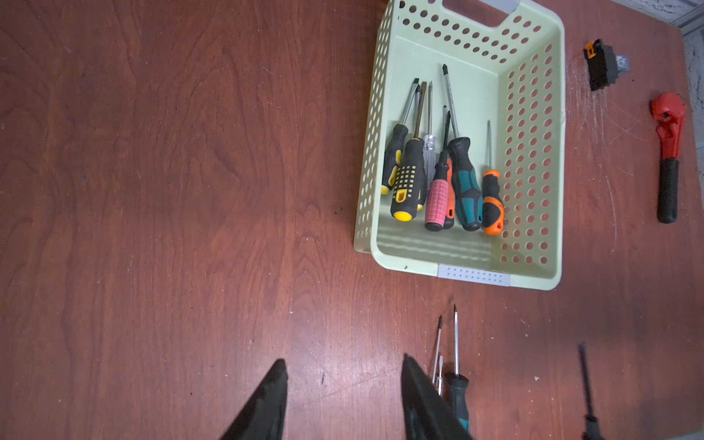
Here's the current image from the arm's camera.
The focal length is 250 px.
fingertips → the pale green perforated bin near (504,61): 430 millimeters
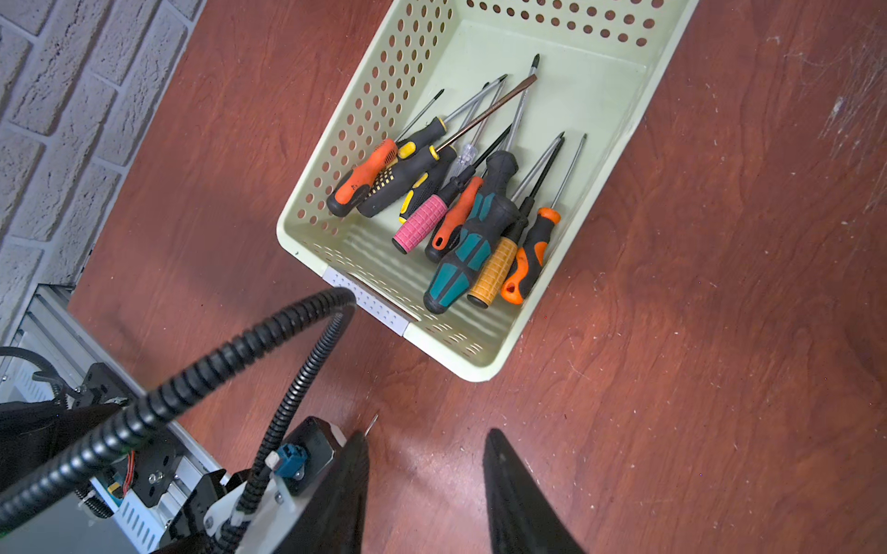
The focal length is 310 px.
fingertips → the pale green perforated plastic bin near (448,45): 373 millimeters
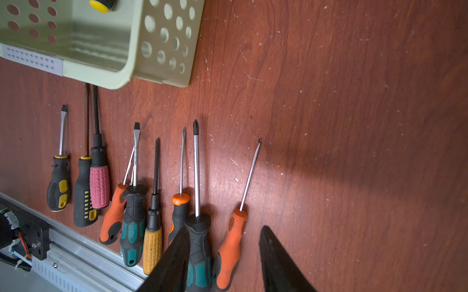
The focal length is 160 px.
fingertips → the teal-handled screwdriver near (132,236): 176 millimeters
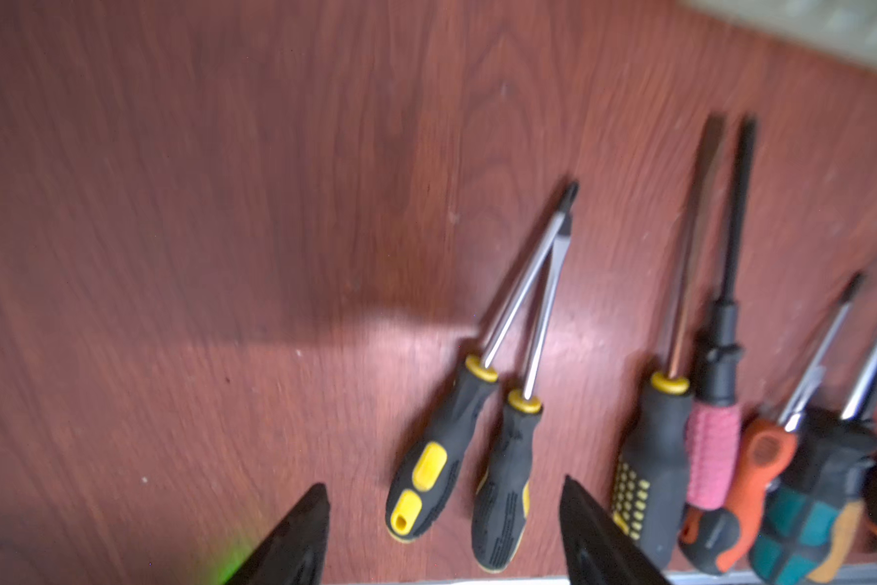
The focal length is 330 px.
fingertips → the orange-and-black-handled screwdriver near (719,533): 168 millimeters
